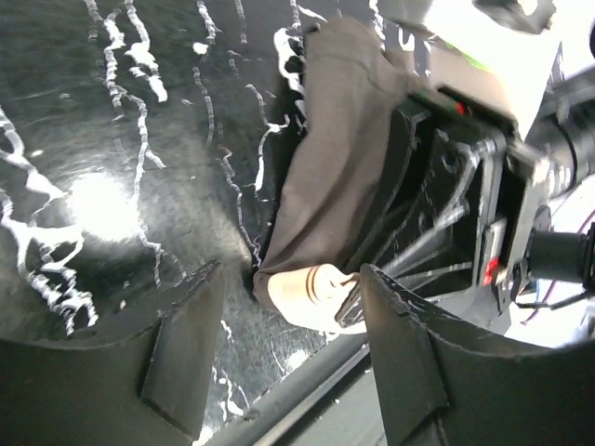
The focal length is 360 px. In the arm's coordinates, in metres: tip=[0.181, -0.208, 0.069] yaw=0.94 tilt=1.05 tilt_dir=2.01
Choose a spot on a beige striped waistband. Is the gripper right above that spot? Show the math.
Beige striped waistband: at (307, 294)
Spot straight below the gripper: (221, 261)
Error right in the image ≈ 0.031 m
Error up in the image ≈ -0.016 m
Image right, in the arm's axes = (cos(yaw), sin(yaw)) = (cos(0.94), sin(0.94)) = (0.590, 0.808)
Image up, in the arm's axes = (-sin(yaw), cos(yaw)) = (-0.808, 0.590)
Move = error right × image right + error up × image up = 0.031 × (0.590, 0.808) + (-0.016) × (-0.808, 0.590) = (0.031, 0.016) m
New position = tip + move = (0.181, -0.208) + (0.031, 0.016) = (0.212, -0.192) m
Length of the move = √(0.031² + 0.016²) = 0.035 m
Lined up (within 0.02 m)? 0.035 ≥ 0.02, so no
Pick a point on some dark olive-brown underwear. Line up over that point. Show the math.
Dark olive-brown underwear: at (337, 177)
Spot straight below the gripper: (221, 261)
Error right in the image ≈ 0.064 m
Error up in the image ≈ 0.051 m
Image right, in the arm's axes = (cos(yaw), sin(yaw)) = (cos(0.94), sin(0.94)) = (0.590, 0.808)
Image up, in the arm's axes = (-sin(yaw), cos(yaw)) = (-0.808, 0.590)
Move = error right × image right + error up × image up = 0.064 × (0.590, 0.808) + 0.051 × (-0.808, 0.590) = (-0.003, 0.082) m
New position = tip + move = (0.181, -0.208) + (-0.003, 0.082) = (0.178, -0.126) m
Length of the move = √((-0.003)² + 0.082²) = 0.082 m
Lined up already (within 0.02 m)? 0.082 ≥ 0.02, so no
